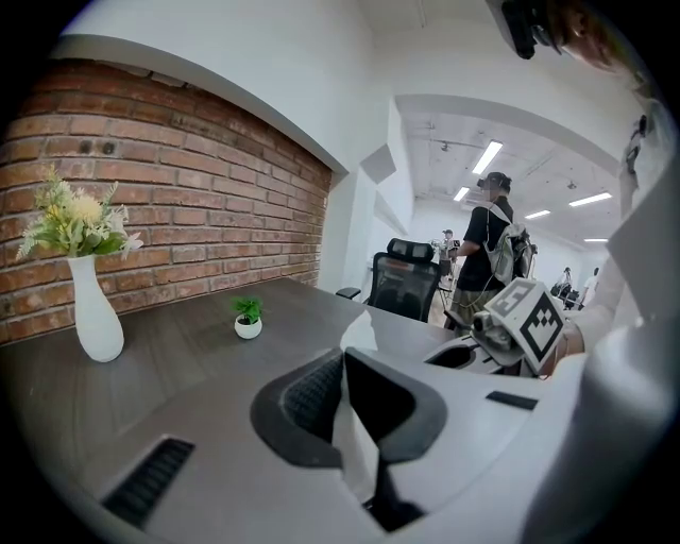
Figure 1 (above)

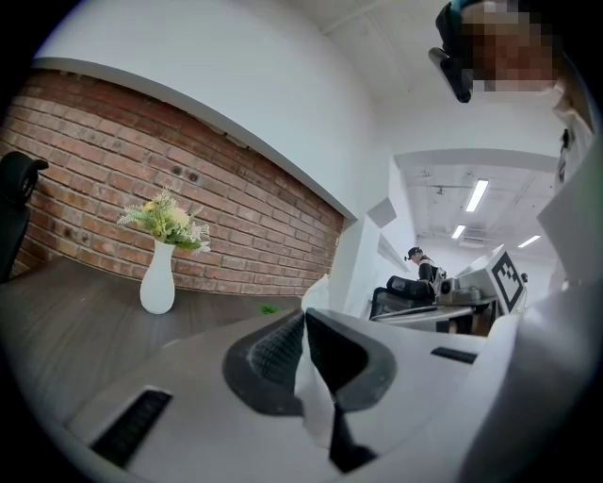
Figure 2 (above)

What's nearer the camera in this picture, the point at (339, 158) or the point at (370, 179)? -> the point at (339, 158)
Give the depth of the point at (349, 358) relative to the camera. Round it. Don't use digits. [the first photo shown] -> ten centimetres
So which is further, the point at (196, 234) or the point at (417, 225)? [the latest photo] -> the point at (417, 225)
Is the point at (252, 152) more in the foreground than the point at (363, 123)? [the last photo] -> yes
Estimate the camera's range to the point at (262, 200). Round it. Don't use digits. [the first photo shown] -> sixty-one centimetres
